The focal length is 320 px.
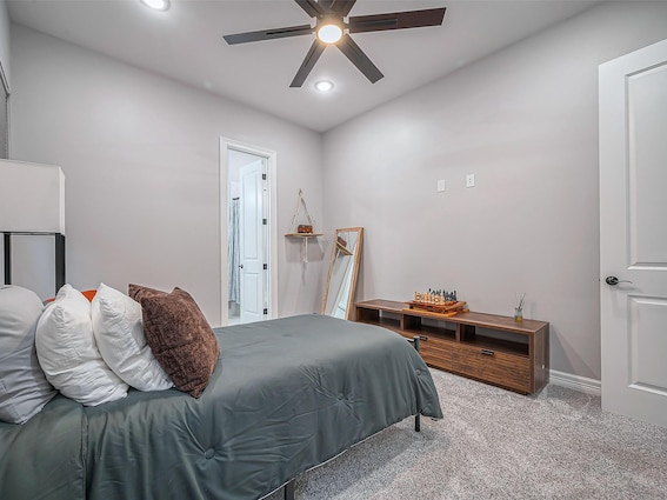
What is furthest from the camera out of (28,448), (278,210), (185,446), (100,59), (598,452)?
(278,210)

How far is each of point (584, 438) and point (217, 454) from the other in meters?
2.10

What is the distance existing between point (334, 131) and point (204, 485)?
172 inches

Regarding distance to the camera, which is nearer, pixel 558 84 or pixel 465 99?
pixel 558 84

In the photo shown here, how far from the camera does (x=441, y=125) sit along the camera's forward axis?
11.3 feet

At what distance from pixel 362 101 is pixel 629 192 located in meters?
2.73

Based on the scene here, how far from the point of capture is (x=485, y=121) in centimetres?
313

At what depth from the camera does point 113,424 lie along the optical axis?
103 centimetres

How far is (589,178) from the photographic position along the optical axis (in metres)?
2.56

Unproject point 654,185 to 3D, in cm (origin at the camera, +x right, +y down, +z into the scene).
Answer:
(204, -41, 214)

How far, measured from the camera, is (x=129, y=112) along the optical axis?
297 cm

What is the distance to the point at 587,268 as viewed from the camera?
8.44 ft

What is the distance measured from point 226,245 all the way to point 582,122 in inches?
137

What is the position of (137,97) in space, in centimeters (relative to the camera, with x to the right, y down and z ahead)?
(-191, -149, 302)

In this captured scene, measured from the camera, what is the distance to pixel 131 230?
2.94 meters

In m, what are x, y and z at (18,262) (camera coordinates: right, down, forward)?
(-2.42, 0.10, 2.34)

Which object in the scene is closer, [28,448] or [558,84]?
[28,448]

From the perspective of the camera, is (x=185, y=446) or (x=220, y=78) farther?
(x=220, y=78)

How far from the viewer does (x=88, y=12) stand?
91.4 inches

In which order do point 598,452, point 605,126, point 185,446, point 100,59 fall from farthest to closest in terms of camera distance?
point 100,59 > point 605,126 > point 598,452 > point 185,446

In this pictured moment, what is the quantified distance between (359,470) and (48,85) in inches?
143

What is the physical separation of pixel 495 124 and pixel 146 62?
3353mm

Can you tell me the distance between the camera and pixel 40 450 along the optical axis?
2.92 ft
